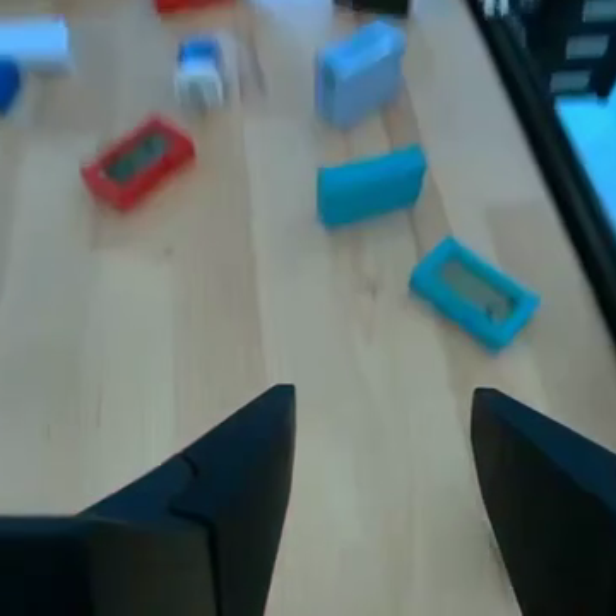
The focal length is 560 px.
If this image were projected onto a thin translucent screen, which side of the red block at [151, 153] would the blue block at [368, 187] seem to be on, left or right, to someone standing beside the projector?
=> right
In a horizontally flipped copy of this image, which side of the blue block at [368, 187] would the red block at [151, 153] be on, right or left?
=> right
